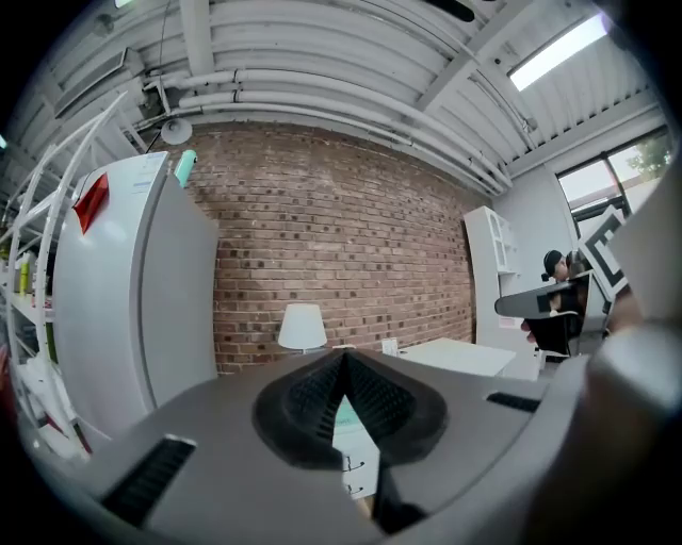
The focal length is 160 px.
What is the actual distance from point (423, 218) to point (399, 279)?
595mm

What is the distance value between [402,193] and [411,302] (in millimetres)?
866

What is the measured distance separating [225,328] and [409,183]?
1.682m

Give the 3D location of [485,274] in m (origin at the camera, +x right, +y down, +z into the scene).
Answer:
(1.285, 0.022, 1.138)

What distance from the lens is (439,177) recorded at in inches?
55.21

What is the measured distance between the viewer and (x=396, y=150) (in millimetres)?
1255

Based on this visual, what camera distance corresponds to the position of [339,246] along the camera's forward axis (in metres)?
0.953

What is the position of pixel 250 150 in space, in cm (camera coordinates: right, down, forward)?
(-60.5, -82.1, 84.7)

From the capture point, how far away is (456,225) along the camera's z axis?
4.469 feet

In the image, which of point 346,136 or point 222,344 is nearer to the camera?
point 222,344

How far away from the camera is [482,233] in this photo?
1.154 meters

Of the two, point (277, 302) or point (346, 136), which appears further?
point (346, 136)

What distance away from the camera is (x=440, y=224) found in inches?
50.26

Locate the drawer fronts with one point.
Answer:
[353,460]

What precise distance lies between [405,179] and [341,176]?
1.973ft

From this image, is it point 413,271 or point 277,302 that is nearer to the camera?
point 277,302

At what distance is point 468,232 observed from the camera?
129.2 centimetres

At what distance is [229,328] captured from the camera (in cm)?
71.0
